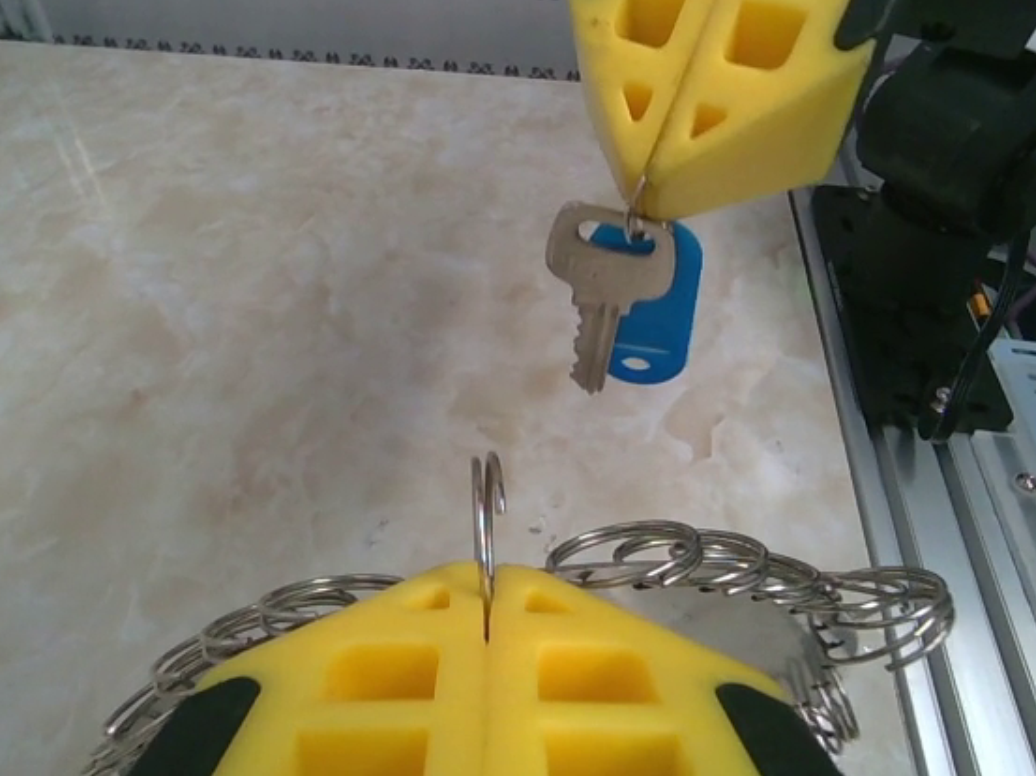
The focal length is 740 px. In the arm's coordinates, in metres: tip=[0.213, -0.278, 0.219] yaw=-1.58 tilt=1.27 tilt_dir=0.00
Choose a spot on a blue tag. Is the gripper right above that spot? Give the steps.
Blue tag: at (662, 308)
Going straight down, the gripper lands: below the image
Error right in the image: about 0.035 m
Error up in the image: about 0.068 m
Image right, in the arm's axes = (cos(yaw), sin(yaw)) = (cos(-1.58), sin(-1.58)) = (-0.009, -1.000)
Image up, in the arm's axes = (-sin(yaw), cos(yaw)) = (1.000, -0.009)
Move = error right * image right + error up * image up = 0.035 * (-0.009, -1.000) + 0.068 * (1.000, -0.009) = (0.068, -0.036) m
Target = tip + move = (0.213, -0.278) + (0.068, -0.036) = (0.281, -0.314) m
Distance to move = sqrt(0.068^2 + (-0.036)^2) = 0.077 m
Lined up (within 0.02 m)? 0.077 >= 0.02, so no
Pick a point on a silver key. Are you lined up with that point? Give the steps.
Silver key: at (606, 282)
Going straight down, the gripper lands: below the image
Error right in the image: about 0.022 m
Error up in the image: about 0.065 m
Image right, in the arm's axes = (cos(yaw), sin(yaw)) = (cos(-1.58), sin(-1.58)) = (-0.009, -1.000)
Image up, in the arm's axes = (-sin(yaw), cos(yaw)) = (1.000, -0.009)
Move = error right * image right + error up * image up = 0.022 * (-0.009, -1.000) + 0.065 * (1.000, -0.009) = (0.065, -0.023) m
Target = tip + move = (0.213, -0.278) + (0.065, -0.023) = (0.278, -0.301) m
Distance to move = sqrt(0.065^2 + (-0.023)^2) = 0.069 m
Lined up (within 0.02 m)? 0.069 >= 0.02, so no
